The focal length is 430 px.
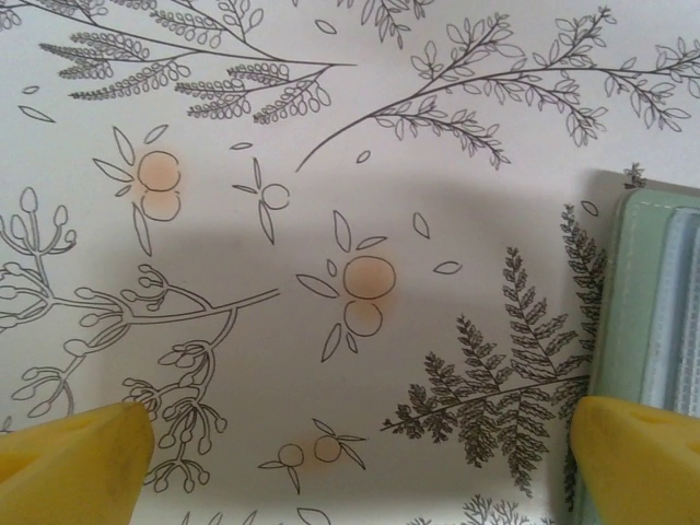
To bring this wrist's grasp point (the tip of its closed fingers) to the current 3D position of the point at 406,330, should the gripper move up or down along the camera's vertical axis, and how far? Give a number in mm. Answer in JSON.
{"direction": "up", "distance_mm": 18}

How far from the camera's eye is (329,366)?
10.5cm

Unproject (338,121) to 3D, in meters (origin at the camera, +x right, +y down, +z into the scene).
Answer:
(-0.004, -0.035, 0.105)

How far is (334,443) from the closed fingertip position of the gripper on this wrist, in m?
0.02

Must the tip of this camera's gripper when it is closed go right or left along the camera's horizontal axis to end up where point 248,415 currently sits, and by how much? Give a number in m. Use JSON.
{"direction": "left", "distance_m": 0.028}

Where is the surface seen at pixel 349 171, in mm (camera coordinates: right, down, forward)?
(-1, -23, 105)

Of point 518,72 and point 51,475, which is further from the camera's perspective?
point 518,72

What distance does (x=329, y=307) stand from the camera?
0.345 feet

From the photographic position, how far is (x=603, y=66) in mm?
107

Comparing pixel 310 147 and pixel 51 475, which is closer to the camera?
pixel 51 475

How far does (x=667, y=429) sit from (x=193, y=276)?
0.10 m

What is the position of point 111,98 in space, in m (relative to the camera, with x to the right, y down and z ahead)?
(-0.060, -0.041, 0.105)

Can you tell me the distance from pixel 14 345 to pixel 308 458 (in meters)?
0.08

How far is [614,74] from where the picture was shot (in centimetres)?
10.7

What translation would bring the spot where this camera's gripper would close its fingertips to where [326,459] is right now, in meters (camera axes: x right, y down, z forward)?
(-0.009, 0.014, 0.011)

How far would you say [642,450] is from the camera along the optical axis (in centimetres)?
7.2

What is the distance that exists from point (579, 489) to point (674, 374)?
3.6cm

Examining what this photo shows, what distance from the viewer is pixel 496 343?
106mm

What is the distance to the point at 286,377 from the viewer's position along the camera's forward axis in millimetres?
105

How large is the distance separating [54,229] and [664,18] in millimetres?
162

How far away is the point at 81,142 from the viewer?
10.4cm

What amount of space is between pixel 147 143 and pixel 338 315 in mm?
64

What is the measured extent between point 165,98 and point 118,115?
0.040 ft

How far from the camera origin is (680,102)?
0.351ft
